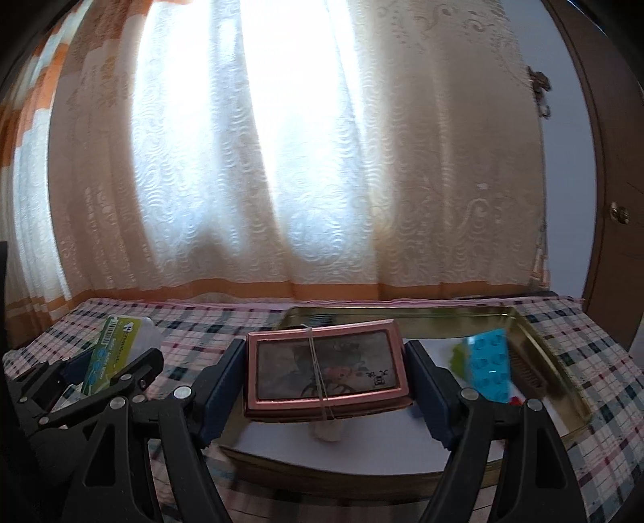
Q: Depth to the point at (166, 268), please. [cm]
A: About 41.0 cm from the camera.
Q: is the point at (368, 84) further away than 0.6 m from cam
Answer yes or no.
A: no
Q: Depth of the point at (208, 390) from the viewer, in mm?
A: The point at (208, 390) sits about 73 mm away.
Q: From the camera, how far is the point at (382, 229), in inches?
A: Close to 14.5 in.
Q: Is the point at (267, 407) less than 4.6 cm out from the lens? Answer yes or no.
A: no
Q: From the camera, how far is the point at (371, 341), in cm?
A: About 10.7 cm.
